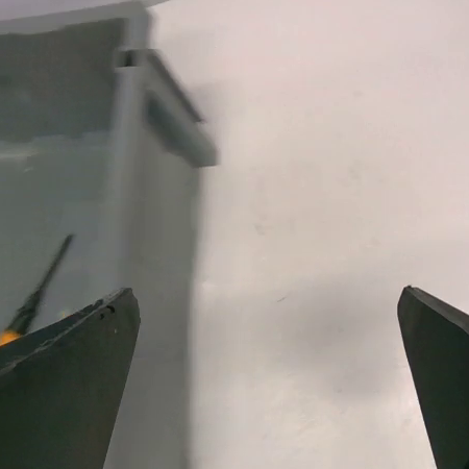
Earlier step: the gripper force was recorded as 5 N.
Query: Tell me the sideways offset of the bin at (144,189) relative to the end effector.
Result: 8.5 cm to the left to line up with the bin at (144,189).
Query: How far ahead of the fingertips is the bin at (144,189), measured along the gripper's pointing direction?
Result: Around 13.7 cm to go.
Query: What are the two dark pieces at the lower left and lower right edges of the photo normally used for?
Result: Gripping objects
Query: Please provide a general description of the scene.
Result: A grey plastic bin stands on the left of a pale, mostly empty surface. A slender object with a dark shaft and an orange part lies inside it. Two dark gripper fingers are visible at the lower edges of the view.
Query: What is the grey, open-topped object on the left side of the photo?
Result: A plastic bin
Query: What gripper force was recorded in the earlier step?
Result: The recorded gripper force was 5 N.
